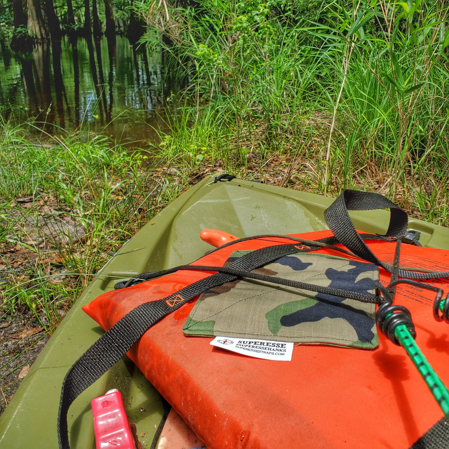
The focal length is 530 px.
farther one between the spot at (165, 258) and the black nylon strap loop located at (348, 228): the spot at (165, 258)
true distance the black nylon strap loop located at (348, 228) to the camouflage folded bandana located at (292, 303): 10.5 cm
the camouflage folded bandana located at (292, 303) z-depth: 46.9 cm
distance camera to the spot at (269, 300): 47.7 cm
the spot at (109, 378) z-depth: 50.2 cm
distance camera to the spot at (255, 308): 47.0 cm
the spot at (165, 258) ↔ the spot at (109, 378) distance: 22.9 cm
